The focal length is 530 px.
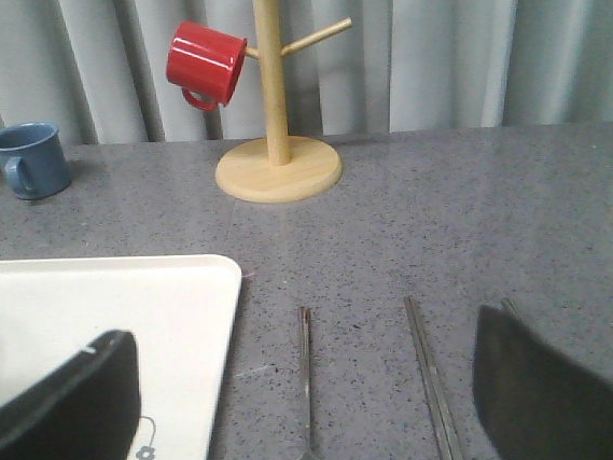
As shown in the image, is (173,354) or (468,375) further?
(173,354)

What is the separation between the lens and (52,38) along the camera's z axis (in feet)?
2.197

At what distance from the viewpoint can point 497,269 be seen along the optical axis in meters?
0.460

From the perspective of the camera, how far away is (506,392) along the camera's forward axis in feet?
0.340

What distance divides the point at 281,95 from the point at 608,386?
520 millimetres

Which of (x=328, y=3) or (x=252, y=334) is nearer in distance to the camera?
(x=252, y=334)

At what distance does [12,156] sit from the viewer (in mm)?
565

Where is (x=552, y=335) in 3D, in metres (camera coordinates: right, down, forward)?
(0.180, 0.077, 0.396)

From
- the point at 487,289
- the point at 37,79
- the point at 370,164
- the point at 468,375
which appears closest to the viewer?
the point at 468,375

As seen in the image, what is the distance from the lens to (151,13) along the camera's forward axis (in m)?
0.627

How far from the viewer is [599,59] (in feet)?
2.204

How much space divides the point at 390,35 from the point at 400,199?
0.726 feet

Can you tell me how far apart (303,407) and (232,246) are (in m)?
0.197

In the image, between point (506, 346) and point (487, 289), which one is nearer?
point (506, 346)

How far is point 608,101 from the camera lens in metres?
0.697

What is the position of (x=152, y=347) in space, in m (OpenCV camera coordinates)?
(-0.117, 0.089, 0.403)

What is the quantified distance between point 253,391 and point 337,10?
45.2cm

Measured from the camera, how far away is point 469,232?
19.96 inches

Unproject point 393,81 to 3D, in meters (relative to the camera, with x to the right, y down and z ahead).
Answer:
(0.110, -0.187, 0.667)

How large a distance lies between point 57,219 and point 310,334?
0.322 m

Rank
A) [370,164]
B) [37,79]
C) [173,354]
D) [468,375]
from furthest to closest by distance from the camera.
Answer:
[37,79], [370,164], [173,354], [468,375]

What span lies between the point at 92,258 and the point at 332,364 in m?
0.261

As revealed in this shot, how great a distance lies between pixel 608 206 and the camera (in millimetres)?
530
